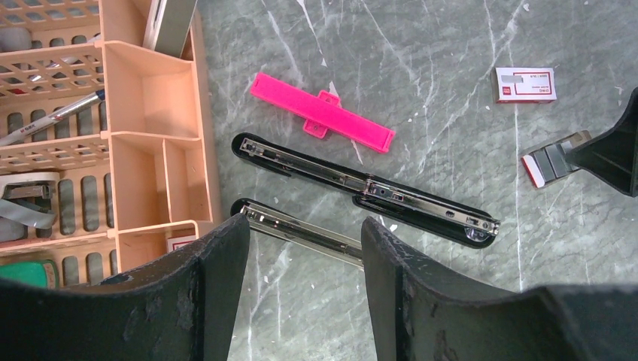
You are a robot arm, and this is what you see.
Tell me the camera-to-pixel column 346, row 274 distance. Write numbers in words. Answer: thirty-four centimetres
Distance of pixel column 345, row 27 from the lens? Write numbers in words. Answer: thirty-eight centimetres
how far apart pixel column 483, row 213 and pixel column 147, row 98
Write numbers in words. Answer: thirty-seven centimetres
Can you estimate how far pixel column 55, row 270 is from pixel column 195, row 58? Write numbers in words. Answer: twenty-five centimetres
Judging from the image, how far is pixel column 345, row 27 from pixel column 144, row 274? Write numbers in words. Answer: thirty-seven centimetres
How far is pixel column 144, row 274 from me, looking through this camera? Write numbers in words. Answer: eight centimetres
